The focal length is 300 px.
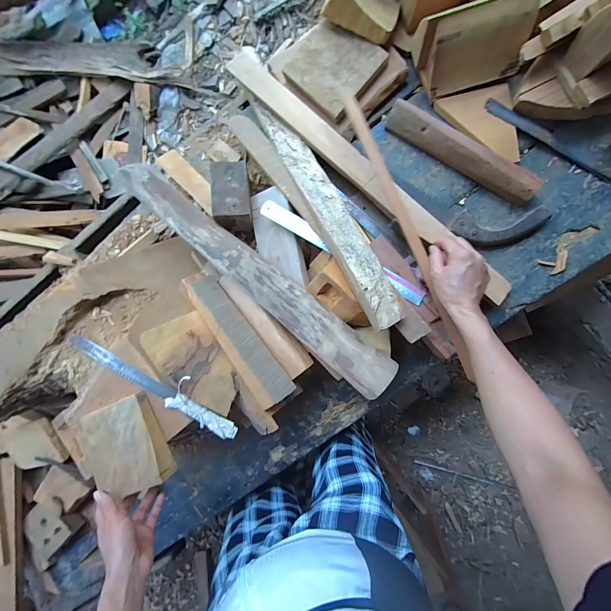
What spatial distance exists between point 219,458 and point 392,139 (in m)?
0.742

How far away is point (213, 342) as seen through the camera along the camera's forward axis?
52.3 centimetres

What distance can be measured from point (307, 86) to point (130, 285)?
48.7 cm

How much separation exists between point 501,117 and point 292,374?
0.590m

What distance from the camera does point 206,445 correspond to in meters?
0.655

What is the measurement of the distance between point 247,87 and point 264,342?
0.468m

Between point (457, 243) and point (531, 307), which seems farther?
point (531, 307)

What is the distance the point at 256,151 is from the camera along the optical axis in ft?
1.834

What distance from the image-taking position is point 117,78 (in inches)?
47.68

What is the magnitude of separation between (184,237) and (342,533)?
49.9cm

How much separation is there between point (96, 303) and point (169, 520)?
50.4cm

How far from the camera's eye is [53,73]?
121.9cm

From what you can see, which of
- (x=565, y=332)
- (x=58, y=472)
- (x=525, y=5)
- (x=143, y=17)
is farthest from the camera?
(x=143, y=17)

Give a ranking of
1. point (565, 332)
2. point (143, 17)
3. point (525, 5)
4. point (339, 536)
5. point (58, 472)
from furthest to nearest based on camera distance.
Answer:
point (143, 17) > point (565, 332) > point (58, 472) > point (525, 5) > point (339, 536)

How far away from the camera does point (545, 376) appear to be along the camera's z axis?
3.715 ft

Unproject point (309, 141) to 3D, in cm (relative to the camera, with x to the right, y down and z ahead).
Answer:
(0.7, -29.9, 55.0)

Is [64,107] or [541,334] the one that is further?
[64,107]

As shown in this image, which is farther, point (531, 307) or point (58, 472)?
point (531, 307)

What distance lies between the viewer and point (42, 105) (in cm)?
123.9

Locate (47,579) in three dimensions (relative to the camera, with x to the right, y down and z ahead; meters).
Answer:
(-0.580, 0.615, 0.680)

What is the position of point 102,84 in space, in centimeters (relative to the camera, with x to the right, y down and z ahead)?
(-82.3, -89.7, 122.9)

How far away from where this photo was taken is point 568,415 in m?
1.113

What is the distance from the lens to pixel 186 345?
0.497m
